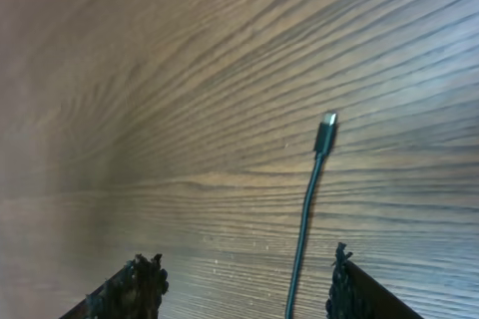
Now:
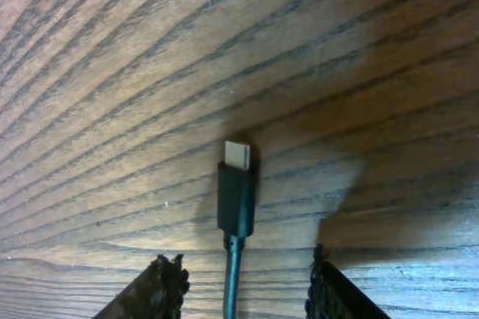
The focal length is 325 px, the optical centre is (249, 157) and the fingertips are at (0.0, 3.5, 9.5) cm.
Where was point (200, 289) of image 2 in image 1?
[290, 197]
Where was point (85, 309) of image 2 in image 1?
[209, 218]
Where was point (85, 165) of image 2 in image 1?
[249, 124]
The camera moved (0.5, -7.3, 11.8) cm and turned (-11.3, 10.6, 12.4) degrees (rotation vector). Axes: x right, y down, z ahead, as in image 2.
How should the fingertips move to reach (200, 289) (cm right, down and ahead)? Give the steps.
Match in image 1: (290, 197)
Lens distortion: small
With the camera's turn undone = (290, 197) rotated by (11.3, -10.6, -12.4) degrees = (231, 130)
Parallax in y = 130 - 289 = -159 px
Pixels from centre = 130 - 157 = -27 px
Depth = (focal length · move down - pixels from centre · move ahead) / parallax = (325 · (-7.3) - (-27) · 11.8) / (-159) = (-2372.5 - (-318.6)) / (-159) = -2053.9 / (-159) = 12.9 cm
Right of the camera = (x - centre x) · depth / focal length = (200 - 249) · 12.9 / 325 = -1.9 cm
Down from the camera = (y - centre y) · depth / focal length = (289 - 157) · 12.9 / 325 = 5.2 cm
From the fingertips = (right, down, depth) - fingertips = (-1.9, 5.2, 12.9) - (0.0, 3.5, 9.5) = (-1.9, 1.7, 3.4) cm
Between the fingers? no
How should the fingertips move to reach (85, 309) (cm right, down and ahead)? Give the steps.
Match in image 1: (209, 218)
Lens distortion: small
With the camera's turn undone = (209, 218) rotated by (11.3, -10.6, -12.4) degrees = (155, 168)
Parallax in y = 168 - 309 = -141 px
Pixels from centre = 168 - 157 = 11 px
Depth = (focal length · move down - pixels from centre · move ahead) / parallax = (325 · (-7.3) - 11 · 11.8) / (-141) = (-2372.5 - 129.8) / (-141) = -2502.3 / (-141) = 17.7 cm
Right of the camera ≈ -9.1 cm
Down from the camera ≈ 8.4 cm
From the fingertips = (right, down, depth) - fingertips = (-9.1, 8.4, 17.7) - (0.0, 3.5, 9.5) = (-9.1, 4.9, 8.2) cm
Between the fingers? no
